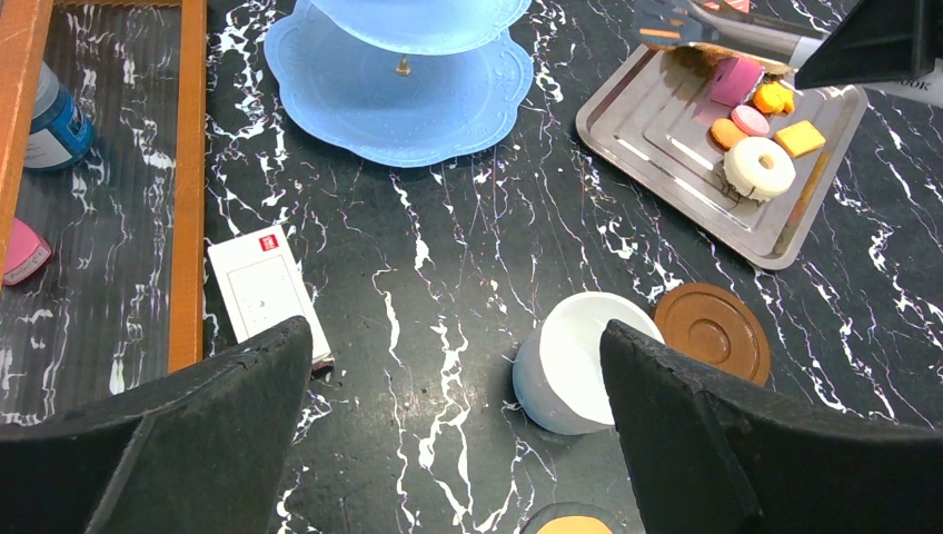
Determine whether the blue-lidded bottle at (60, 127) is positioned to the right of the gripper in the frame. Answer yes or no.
no

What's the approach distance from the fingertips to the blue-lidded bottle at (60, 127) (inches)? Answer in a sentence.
In the gripper's forward direction, the gap from the tips to the blue-lidded bottle at (60, 127) measures 8.9 in.

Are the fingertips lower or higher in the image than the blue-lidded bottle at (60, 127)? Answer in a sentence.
The fingertips are lower in the image.

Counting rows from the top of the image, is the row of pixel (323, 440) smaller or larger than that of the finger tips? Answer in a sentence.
The row number is larger for pixel (323, 440).

